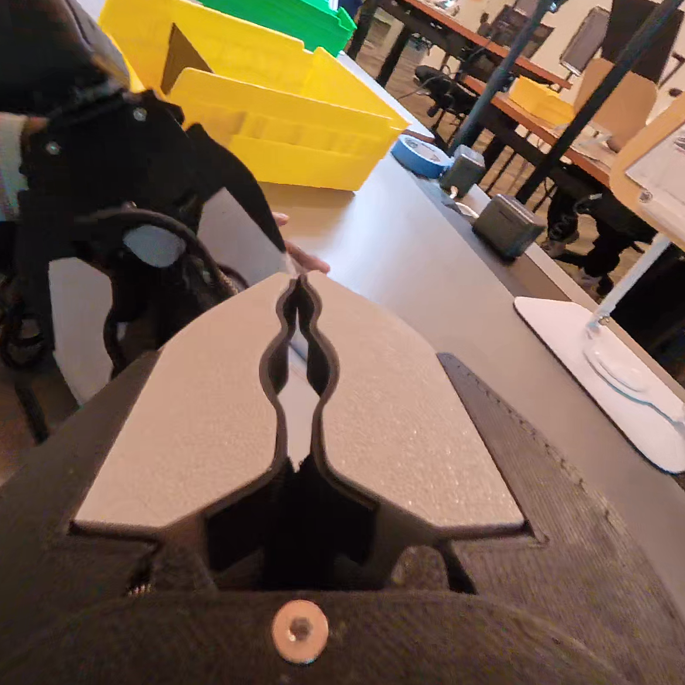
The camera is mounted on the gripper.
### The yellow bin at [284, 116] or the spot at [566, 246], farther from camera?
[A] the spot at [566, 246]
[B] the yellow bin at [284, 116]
A

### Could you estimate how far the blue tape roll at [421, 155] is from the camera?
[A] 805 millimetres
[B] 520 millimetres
A

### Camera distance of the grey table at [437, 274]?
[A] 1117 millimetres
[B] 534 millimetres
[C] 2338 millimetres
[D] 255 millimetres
B

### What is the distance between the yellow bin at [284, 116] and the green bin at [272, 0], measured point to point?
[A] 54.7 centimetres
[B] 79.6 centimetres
A

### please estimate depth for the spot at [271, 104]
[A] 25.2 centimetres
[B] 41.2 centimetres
B

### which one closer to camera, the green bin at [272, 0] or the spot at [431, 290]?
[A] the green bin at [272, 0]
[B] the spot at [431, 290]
B

